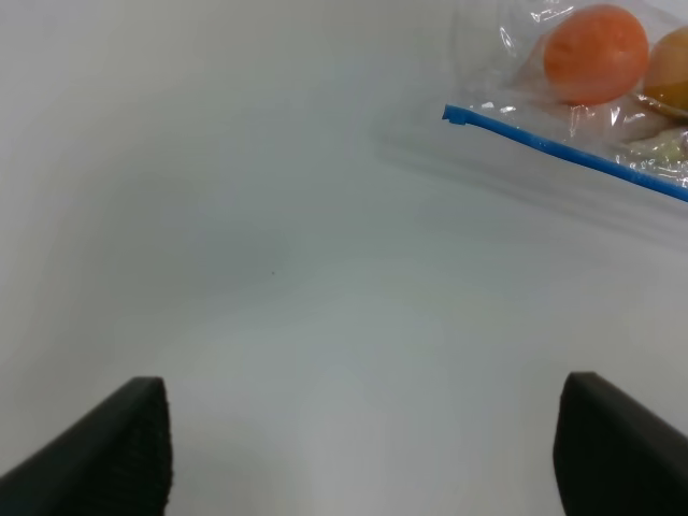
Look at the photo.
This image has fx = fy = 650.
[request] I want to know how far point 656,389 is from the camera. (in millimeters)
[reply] Maybe 440 mm.
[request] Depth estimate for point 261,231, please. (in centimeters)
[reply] Roughly 48.4 cm from the viewpoint.
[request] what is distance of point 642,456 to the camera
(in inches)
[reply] It's about 3.7 in away.
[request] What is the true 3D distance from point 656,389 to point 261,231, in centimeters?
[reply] About 29.4 cm, straight-line.
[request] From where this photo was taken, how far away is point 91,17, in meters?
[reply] Point 91,17 sits about 0.556 m away.
